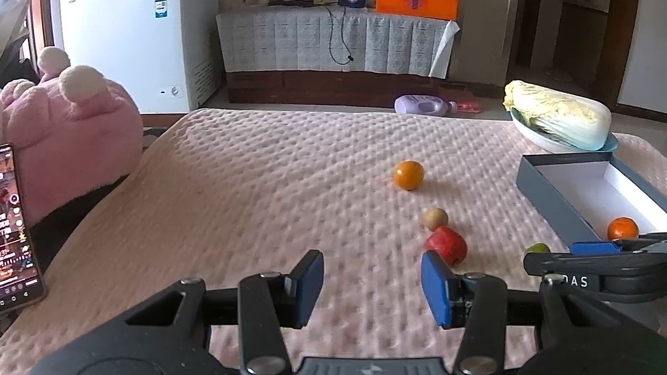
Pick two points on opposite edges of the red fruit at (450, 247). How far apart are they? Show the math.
Physical span ≈ 3.7 cm
Edges: (430, 234), (465, 257)
Span in the image = √((465 - 430)² + (257 - 234)²) = 42 px
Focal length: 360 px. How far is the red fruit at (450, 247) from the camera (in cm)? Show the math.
Depth = focal length · physical span / span in the image = 360 · 3.7 / 42 = 31.7 cm
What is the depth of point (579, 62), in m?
2.831
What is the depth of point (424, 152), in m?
0.496
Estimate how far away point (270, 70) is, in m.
1.776
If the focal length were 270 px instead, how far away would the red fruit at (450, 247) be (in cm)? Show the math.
Depth = focal length · physical span / span in the image = 270 · 3.7 / 42 = 23.8 cm
